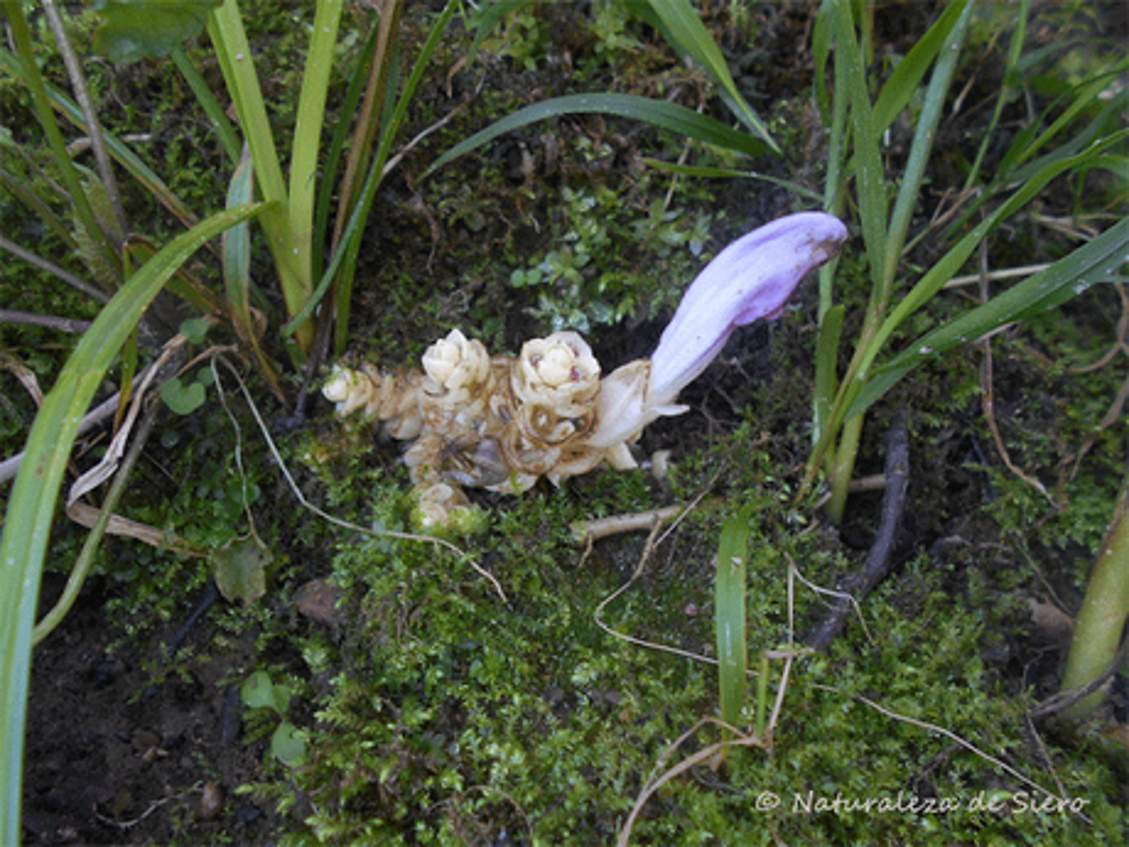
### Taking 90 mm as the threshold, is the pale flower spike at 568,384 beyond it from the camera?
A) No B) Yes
B

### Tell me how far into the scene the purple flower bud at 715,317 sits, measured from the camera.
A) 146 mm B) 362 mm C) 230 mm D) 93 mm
A

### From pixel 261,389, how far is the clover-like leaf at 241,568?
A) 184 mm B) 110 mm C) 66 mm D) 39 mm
D

